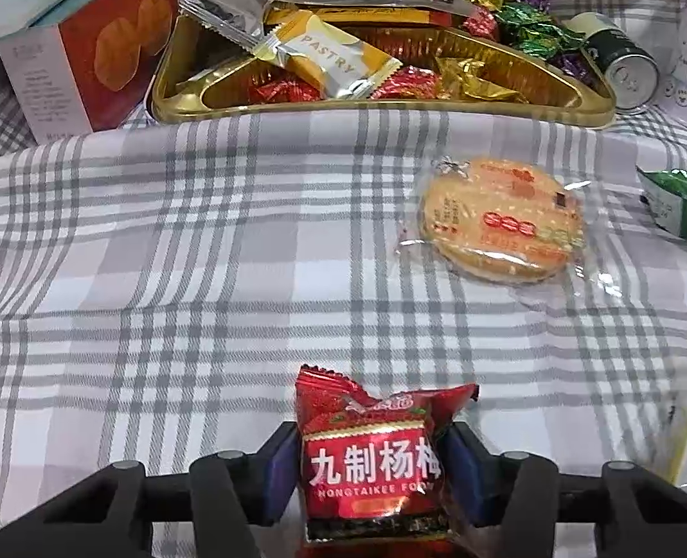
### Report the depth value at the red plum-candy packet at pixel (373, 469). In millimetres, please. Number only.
119

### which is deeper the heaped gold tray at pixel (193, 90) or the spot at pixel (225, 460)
heaped gold tray at pixel (193, 90)

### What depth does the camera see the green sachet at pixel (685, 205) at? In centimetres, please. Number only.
20.4

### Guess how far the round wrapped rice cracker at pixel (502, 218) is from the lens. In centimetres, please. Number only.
20.3

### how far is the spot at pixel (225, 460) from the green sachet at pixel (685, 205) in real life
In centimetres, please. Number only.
24.5

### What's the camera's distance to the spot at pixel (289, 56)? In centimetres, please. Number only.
25.5

